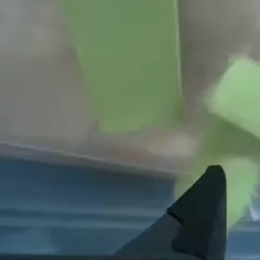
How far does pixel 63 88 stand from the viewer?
0.14m

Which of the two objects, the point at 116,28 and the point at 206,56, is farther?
the point at 206,56

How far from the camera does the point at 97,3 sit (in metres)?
0.10

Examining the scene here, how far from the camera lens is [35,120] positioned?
154 mm

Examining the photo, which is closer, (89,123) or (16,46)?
(16,46)

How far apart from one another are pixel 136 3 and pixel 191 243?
64 mm

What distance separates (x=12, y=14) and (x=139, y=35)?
41mm

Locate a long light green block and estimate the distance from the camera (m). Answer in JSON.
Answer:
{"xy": [120, 30], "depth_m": 0.102}

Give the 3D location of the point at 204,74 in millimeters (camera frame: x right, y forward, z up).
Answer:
(31, 146, 23)

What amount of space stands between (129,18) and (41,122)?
0.07 metres

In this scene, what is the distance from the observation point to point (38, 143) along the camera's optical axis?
0.16 m

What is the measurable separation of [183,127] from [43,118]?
0.195 feet

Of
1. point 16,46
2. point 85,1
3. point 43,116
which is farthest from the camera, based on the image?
point 43,116

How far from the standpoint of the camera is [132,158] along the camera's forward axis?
17.7 cm

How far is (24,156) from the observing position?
6.38 inches

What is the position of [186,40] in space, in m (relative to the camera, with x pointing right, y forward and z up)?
(0.021, 0.133, 0.034)

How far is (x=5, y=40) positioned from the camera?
0.409ft

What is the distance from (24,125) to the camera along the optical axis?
155 millimetres
